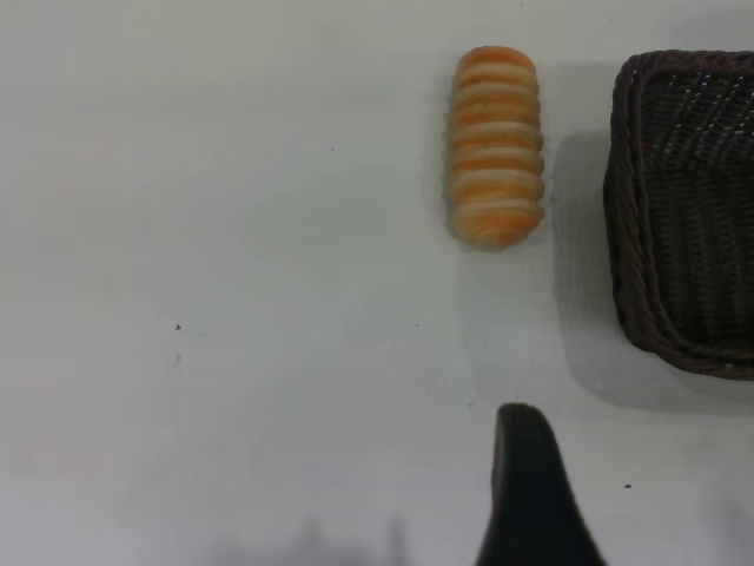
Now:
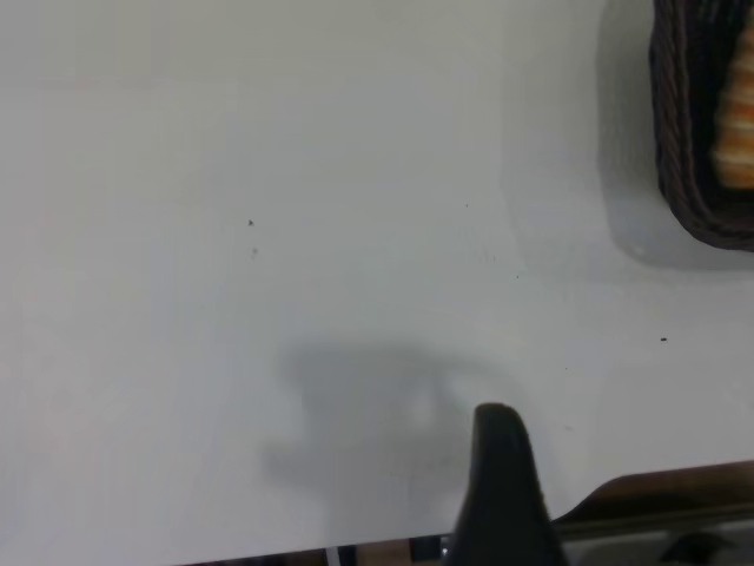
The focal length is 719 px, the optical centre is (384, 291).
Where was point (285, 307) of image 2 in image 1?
[205, 424]
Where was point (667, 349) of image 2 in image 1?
[632, 498]
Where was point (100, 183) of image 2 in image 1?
[15, 274]
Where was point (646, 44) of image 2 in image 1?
[599, 184]
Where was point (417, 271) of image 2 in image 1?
[360, 392]
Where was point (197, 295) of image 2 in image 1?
[104, 404]
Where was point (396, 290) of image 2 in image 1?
[334, 412]
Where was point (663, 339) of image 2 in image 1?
[628, 485]
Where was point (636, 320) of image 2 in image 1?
[598, 462]
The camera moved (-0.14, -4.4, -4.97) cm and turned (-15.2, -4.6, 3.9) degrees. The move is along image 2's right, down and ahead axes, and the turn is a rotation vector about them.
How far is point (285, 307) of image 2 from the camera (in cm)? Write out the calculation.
Same point in image 1: (205, 424)
Lens distortion: small
With the camera's turn undone = (205, 424) rotated by (15.2, 4.6, -3.9) degrees = (270, 241)
Shift in y = 241 - 307 = -66 px
Pixels from centre = 241 - 291 = -50 px
Depth = (focal length · move down - pixels from centre · move ahead) / shift = (719 · (-4.4) - (-50) · (-4.97)) / (-66) = (-3163.6 - 248.5) / (-66) = -3412.1 / (-66) = 51.7 cm
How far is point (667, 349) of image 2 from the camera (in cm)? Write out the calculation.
Same point in image 1: (632, 498)
Lens distortion: small
With the camera's turn undone = (632, 498) rotated by (15.2, 4.6, -3.9) degrees = (695, 286)
Shift in y = 286 - 349 = -63 px
Pixels from centre = 286 - 291 = -5 px
Depth = (focal length · move down - pixels from centre · move ahead) / shift = (719 · (-4.4) - (-5) · (-4.97)) / (-63) = (-3163.6 - 24.85) / (-63) = -3188.45 / (-63) = 50.6 cm
